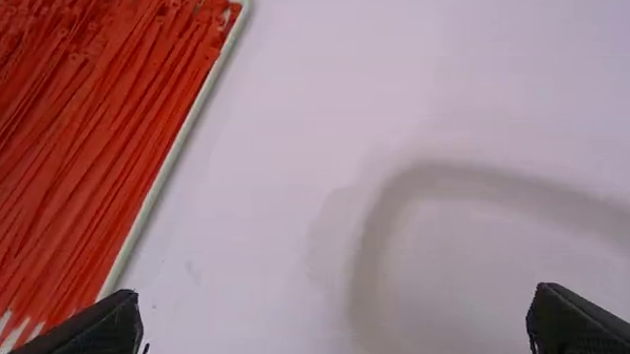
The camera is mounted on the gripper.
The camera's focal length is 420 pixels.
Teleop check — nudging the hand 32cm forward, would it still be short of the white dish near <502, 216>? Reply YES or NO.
NO
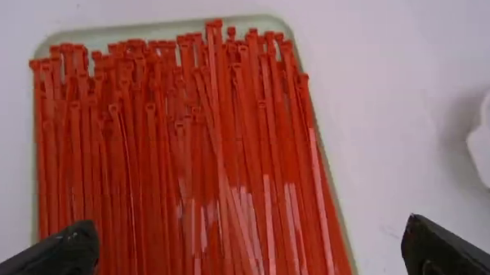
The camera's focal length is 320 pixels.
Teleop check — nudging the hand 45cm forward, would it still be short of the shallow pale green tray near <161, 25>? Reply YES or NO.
NO
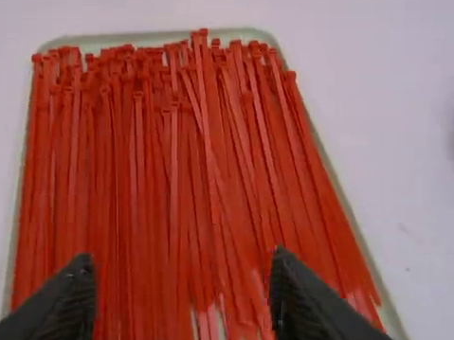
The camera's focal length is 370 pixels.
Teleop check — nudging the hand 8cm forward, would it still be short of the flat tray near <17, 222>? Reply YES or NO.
YES
